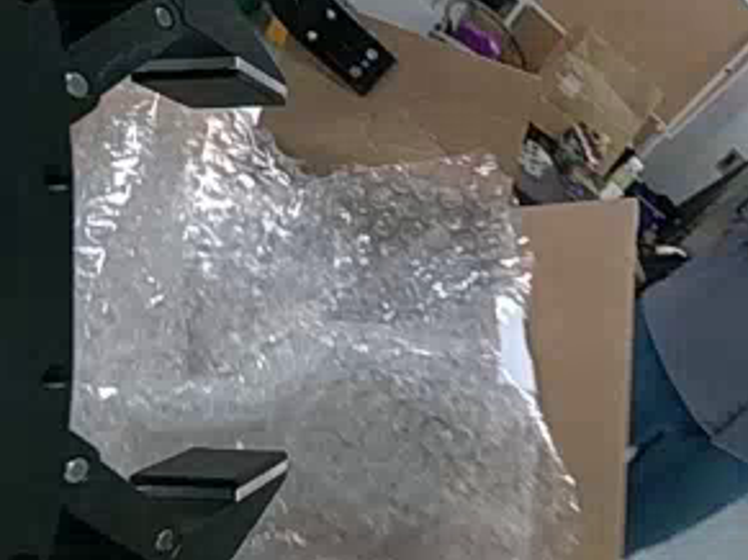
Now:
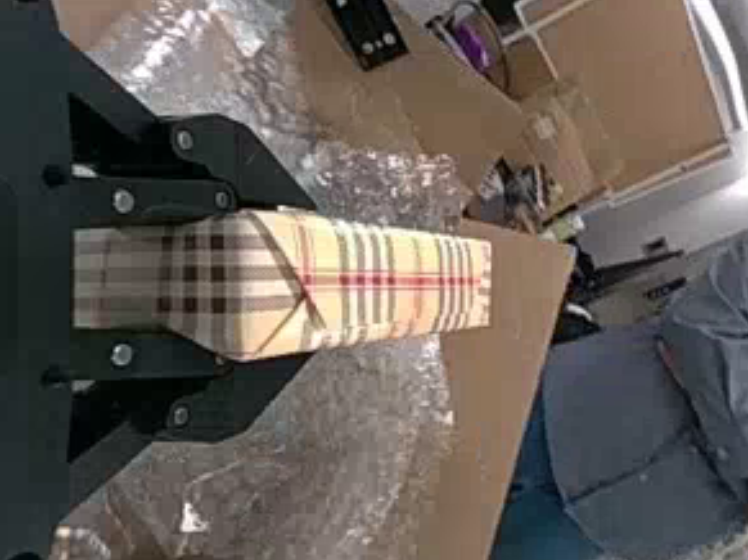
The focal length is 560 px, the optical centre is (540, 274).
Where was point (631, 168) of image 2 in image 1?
[674, 92]
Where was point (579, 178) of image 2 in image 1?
[623, 120]
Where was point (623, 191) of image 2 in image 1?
[675, 117]
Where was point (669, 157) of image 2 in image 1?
[709, 66]
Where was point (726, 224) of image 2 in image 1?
out of view
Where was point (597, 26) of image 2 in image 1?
out of view
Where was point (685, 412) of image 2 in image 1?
out of view
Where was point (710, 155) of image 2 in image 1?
out of view
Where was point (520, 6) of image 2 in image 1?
out of view
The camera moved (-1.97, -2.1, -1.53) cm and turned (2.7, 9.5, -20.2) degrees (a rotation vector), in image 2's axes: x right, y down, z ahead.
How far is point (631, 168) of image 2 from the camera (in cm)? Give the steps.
Same point in image 1: (674, 92)
Lens distortion: small
Corrected for the turn = (674, 92) rotated by (-2.7, -9.5, 20.2) degrees = (627, 165)
Disparity in x = 627 - 631 = -4 px, too small to triangulate
Depth by eye ≈ 372.5 cm
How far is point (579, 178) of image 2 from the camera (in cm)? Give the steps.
Same point in image 1: (623, 120)
Lens distortion: small
Corrected for the turn = (623, 120) rotated by (-2.7, -9.5, 20.2) degrees = (573, 171)
Disparity in y = 171 - 178 = -7 px, too small to triangulate
Depth by eye ≈ 189.5 cm
